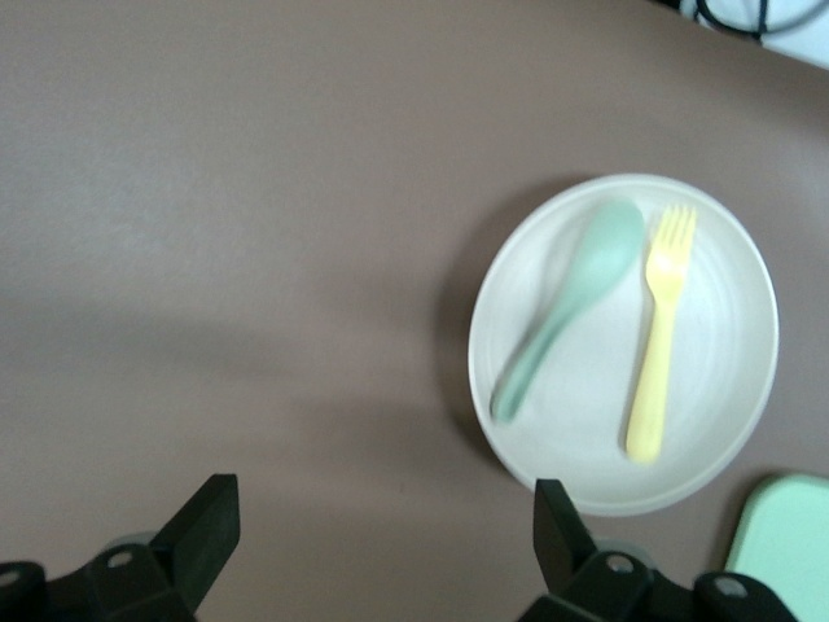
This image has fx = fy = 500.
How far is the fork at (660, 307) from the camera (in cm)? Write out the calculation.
Real size ≈ 16.4 cm
Edges: (637, 462), (676, 206)
Size in pixels = sqrt((676 - 637)^2 + (462 - 206)^2) = 259 px
Depth = focal length * real size / size in pixels = 500 * 16.4 / 259 = 31.7 cm
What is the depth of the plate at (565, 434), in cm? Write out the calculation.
Real size ≈ 21.1 cm
Edges: (623, 175), (623, 515)
Size in pixels = 515 - 175 = 340 px
Depth = focal length * real size / size in pixels = 500 * 21.1 / 340 = 31.0 cm
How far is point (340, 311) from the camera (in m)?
0.289
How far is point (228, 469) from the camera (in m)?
0.287
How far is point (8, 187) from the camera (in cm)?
25.4
